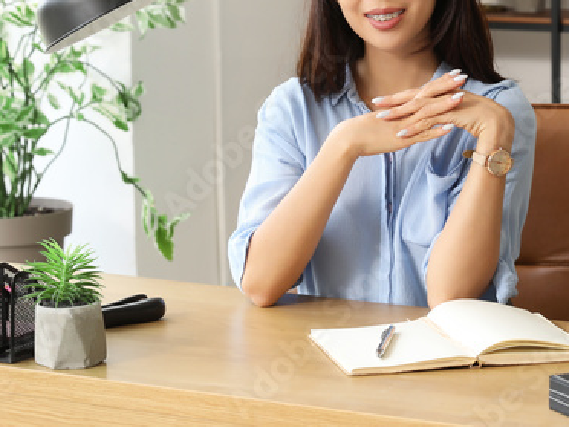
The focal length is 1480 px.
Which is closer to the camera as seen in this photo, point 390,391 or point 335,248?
point 390,391

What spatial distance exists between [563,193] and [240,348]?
3.07 feet

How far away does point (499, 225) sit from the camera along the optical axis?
6.97 feet

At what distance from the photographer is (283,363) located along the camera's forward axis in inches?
72.2

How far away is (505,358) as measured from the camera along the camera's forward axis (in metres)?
1.78

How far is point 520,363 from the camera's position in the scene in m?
1.79

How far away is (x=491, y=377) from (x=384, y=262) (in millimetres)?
558

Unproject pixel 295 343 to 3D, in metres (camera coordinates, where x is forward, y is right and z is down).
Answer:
(1.92, 0.02, 0.17)

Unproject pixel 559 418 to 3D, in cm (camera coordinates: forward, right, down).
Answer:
(158, 29, 22)

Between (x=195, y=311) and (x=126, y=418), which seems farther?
(x=195, y=311)

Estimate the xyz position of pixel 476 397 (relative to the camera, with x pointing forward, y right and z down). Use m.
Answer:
(1.66, 0.21, 0.21)

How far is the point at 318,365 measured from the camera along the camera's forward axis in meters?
1.82

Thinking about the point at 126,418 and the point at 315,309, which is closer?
the point at 126,418

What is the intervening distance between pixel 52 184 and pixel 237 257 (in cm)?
144

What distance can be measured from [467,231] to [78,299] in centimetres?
57

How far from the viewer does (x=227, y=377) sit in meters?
1.78

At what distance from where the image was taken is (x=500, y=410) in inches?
63.4

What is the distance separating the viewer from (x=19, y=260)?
3100 mm

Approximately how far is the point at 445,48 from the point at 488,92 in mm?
100

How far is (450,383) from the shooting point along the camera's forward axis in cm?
172

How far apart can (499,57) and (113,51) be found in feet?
5.83
